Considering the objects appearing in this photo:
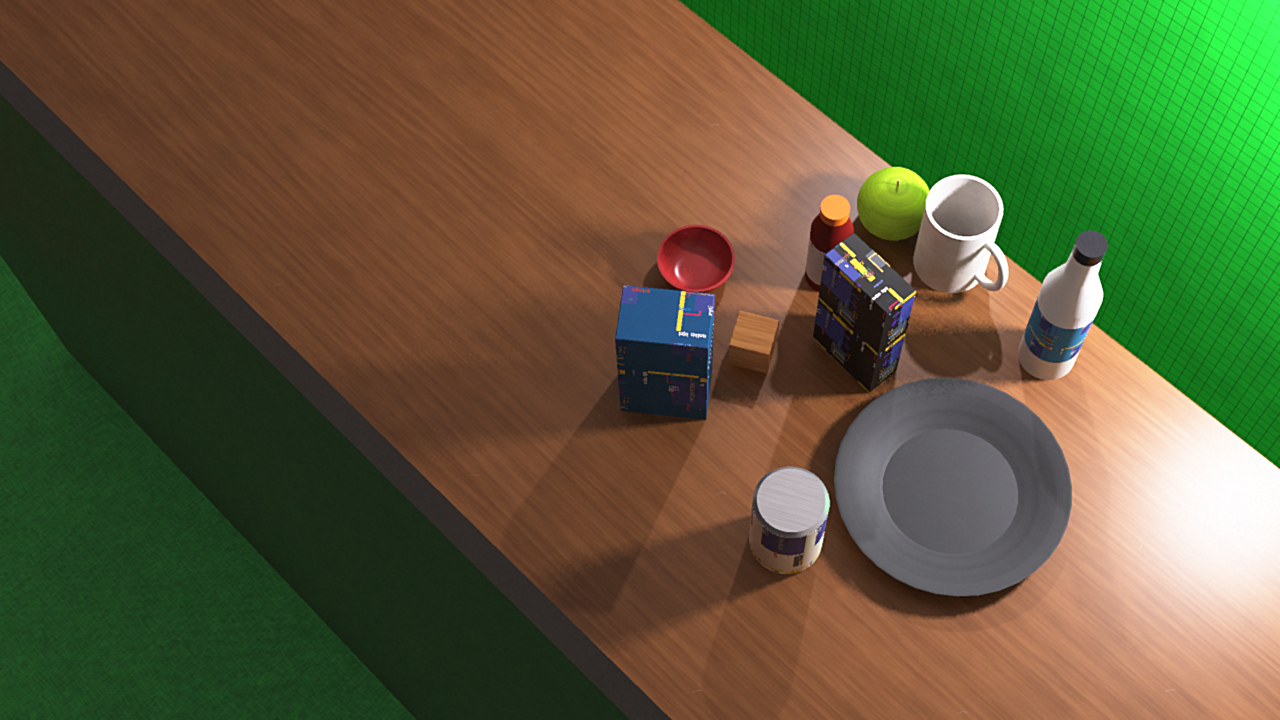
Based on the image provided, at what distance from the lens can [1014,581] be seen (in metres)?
1.690

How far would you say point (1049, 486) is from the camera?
5.717ft

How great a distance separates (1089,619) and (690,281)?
0.552 metres

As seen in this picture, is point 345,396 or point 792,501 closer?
point 792,501

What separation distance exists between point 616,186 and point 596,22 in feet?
0.770

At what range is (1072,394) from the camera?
5.925ft

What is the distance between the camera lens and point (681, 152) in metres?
1.957

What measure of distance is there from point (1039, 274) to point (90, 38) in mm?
1339

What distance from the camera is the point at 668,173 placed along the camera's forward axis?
6.380 feet

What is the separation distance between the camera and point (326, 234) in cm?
191.8

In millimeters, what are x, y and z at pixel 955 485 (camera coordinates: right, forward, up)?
(325, 1757, -129)

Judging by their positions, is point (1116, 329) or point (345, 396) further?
point (1116, 329)

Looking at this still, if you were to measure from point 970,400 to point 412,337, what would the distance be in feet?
1.975

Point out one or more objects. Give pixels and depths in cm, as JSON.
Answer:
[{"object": "can", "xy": [788, 520], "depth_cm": 163.1}, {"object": "bottle", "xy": [826, 235], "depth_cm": 177.3}]

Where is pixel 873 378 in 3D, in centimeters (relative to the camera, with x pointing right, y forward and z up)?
(24.4, 178.3, -1.9)

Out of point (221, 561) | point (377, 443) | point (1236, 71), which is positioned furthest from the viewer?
point (221, 561)

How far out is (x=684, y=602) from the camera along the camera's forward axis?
5.614ft

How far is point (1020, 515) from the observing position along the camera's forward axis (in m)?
1.739
